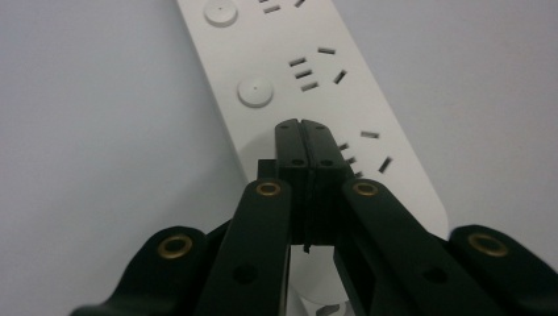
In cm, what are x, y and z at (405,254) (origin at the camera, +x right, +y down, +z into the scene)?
(2.5, 1.9, 5.4)

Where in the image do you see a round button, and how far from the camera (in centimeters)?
(255,90), 11.7 centimeters

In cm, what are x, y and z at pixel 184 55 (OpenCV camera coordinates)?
(-5.1, -5.6, 15.7)

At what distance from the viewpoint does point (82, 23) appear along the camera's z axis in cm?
16.0

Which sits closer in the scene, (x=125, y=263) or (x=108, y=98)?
(x=125, y=263)

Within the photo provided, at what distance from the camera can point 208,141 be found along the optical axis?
0.474 feet

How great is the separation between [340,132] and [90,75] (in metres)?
0.135

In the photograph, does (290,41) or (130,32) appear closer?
(290,41)

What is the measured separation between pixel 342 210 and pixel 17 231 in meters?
0.147

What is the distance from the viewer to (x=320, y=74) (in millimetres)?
123

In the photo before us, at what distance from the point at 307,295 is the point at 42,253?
0.120m

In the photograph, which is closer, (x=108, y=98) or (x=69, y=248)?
(x=69, y=248)

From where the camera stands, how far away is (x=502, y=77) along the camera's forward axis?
16.3 centimetres

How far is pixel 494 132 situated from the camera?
0.153 meters

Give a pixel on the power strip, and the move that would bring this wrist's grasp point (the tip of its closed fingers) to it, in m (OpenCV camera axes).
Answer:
(329,79), offset (0.012, -0.040, 0.010)

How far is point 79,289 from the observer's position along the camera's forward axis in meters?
0.123

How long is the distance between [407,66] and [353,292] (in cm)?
13.7

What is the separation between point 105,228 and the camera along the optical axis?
131 mm

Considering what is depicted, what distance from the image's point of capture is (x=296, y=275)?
9.0cm
